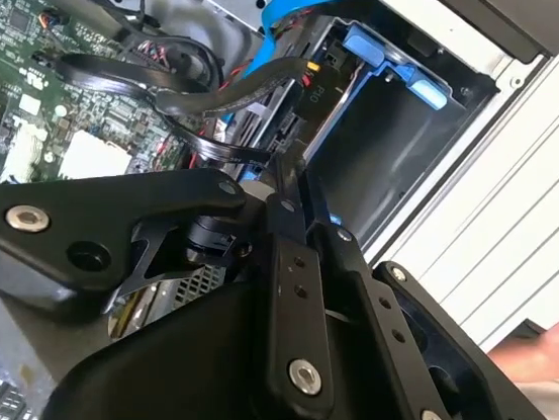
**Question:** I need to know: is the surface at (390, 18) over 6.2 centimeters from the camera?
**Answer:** Yes.

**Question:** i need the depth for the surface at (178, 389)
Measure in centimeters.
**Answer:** About 6.3 centimeters.

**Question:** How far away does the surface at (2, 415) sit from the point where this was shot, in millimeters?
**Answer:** About 329 millimeters.

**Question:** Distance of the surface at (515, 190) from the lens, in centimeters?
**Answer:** About 35.1 centimeters.

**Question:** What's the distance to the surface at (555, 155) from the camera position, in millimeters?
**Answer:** About 336 millimeters.

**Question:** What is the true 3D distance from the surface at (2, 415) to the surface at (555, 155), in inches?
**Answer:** About 20.1 inches.

